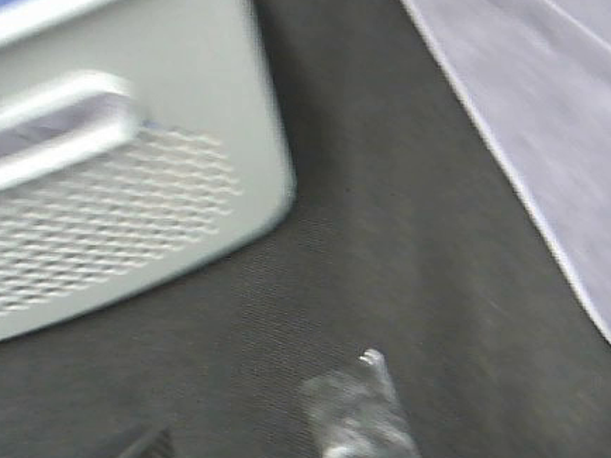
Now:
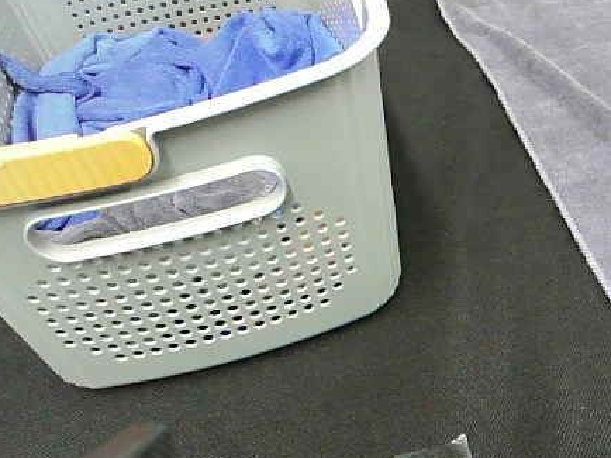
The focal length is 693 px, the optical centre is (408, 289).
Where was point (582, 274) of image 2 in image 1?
[485, 162]
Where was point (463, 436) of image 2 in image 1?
[374, 350]
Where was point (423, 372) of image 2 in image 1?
[324, 288]
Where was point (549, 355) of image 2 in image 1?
[456, 254]
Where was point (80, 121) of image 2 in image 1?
out of view
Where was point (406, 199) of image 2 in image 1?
[285, 93]
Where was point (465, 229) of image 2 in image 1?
[354, 122]
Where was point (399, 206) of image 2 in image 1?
[278, 102]
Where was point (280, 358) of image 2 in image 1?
[165, 291]
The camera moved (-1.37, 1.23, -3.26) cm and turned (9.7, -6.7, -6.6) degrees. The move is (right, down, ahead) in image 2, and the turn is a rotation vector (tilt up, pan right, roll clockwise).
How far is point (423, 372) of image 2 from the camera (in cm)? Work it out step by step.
Same point in image 1: (324, 288)
Lens distortion: small
Corrected for the turn = (324, 288) rotated by (-9.7, 6.7, 6.6) degrees = (399, 401)
Disparity in y = 401 − 372 = 29 px
Pixels from centre = 401 − 289 = 112 px
Depth = (focal length × move down − pixels from centre × move ahead) / disparity = (693 × 1.23 − 112 × (-3.26)) / 29 = (852.39 − (-365.12)) / 29 = 1217.51 / 29 = 42.0 cm
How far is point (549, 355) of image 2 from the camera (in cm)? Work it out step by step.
Same point in image 1: (456, 254)
Lens distortion: small
Corrected for the turn = (456, 254) rotated by (-9.7, 6.7, 6.6) degrees = (536, 383)
Disparity in y = 383 − 355 = 28 px
Pixels from centre = 383 − 289 = 94 px
Depth = (focal length × move down − pixels from centre × move ahead) / disparity = (693 × 1.23 − 94 × (-3.26)) / 28 = (852.39 − (-306.44)) / 28 = 1158.83 / 28 = 41.4 cm
